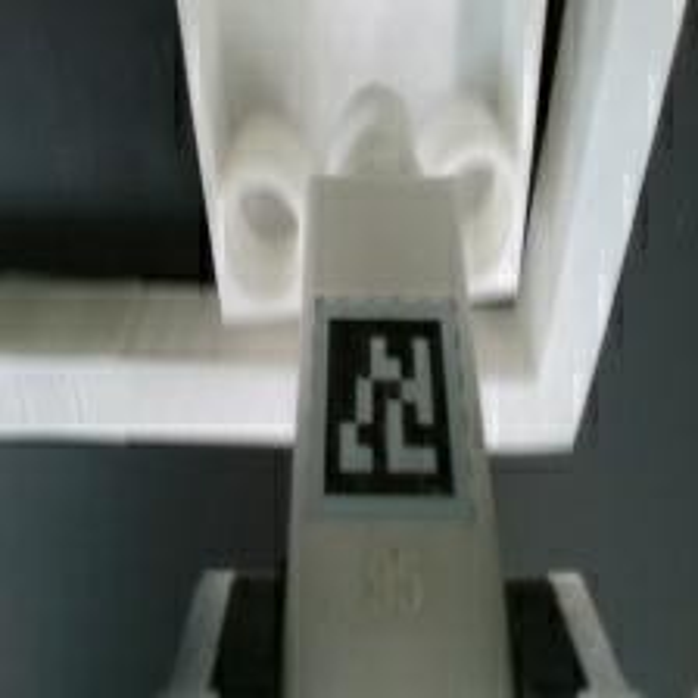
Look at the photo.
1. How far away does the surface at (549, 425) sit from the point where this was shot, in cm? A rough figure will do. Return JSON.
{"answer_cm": 18}
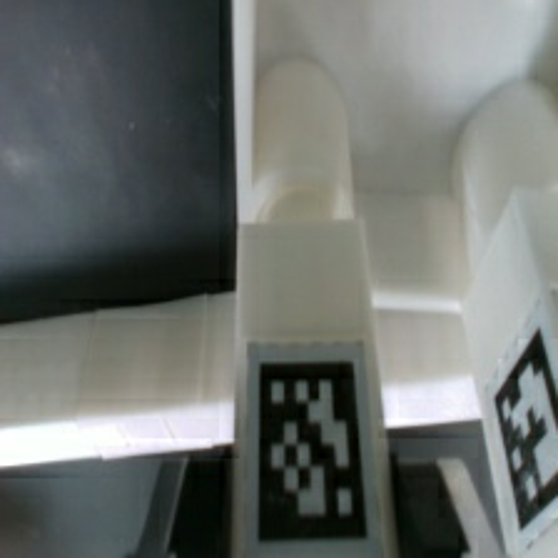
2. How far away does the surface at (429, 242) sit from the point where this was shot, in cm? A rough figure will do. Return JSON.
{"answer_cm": 14}
